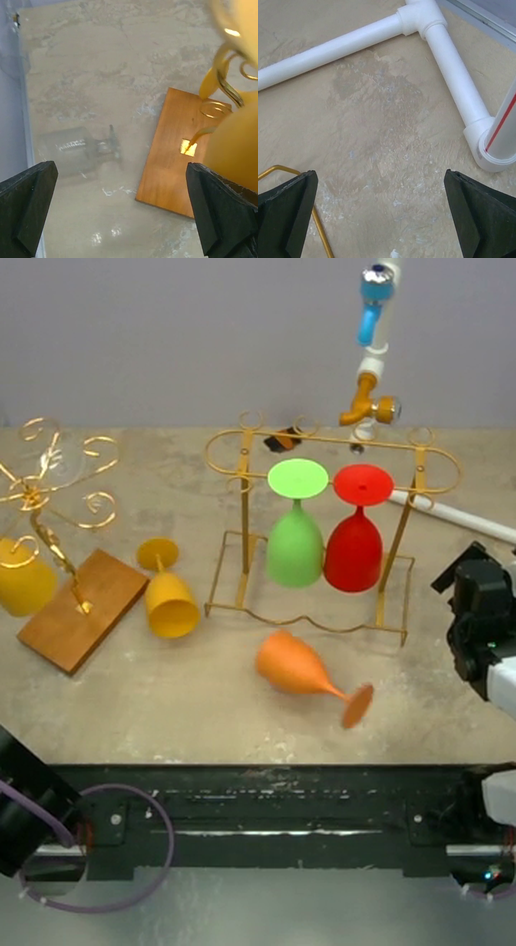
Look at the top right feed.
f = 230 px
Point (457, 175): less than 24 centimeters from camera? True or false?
true
